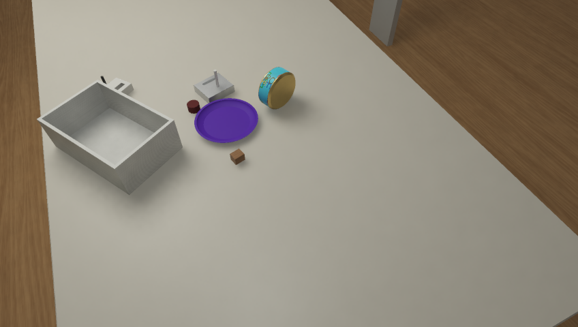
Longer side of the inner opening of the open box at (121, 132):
20 cm
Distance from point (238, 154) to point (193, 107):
17 cm
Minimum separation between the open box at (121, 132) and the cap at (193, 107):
8 cm
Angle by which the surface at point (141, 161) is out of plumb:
0°
